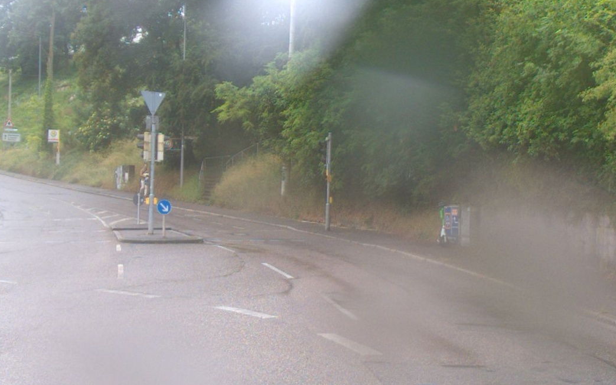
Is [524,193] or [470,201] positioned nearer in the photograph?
[524,193]

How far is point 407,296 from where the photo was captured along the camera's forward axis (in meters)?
15.8

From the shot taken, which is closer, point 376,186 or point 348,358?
point 348,358

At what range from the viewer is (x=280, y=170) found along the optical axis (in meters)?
42.0

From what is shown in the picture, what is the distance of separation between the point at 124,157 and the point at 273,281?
46.8m

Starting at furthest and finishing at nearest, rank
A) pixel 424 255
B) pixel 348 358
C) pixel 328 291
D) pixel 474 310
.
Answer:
1. pixel 424 255
2. pixel 328 291
3. pixel 474 310
4. pixel 348 358

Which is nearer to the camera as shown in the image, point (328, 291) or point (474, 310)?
point (474, 310)

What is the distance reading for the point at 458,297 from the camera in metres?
15.6

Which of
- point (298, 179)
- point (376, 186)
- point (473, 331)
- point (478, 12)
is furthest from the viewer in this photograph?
point (298, 179)

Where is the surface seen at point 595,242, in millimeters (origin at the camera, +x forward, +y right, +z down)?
(19885, 6014, 992)

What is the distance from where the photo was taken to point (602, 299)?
14732mm

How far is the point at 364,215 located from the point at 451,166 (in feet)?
26.9

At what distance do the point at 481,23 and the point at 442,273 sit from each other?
287 inches

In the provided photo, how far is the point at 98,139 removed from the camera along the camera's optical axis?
222 ft

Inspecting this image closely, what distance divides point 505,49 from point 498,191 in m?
5.42

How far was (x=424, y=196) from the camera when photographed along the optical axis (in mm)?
31558

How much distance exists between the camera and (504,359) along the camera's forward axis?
9.83 m

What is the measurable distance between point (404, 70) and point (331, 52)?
10482 millimetres

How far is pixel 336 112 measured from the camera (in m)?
34.5

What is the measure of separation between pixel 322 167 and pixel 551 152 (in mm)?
17302

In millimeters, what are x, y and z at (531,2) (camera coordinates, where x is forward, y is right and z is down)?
(19802, 4629, -3745)

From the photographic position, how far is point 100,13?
2148 inches

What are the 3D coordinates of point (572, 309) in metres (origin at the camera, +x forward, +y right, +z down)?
(14.30, 3.99, 1.68)
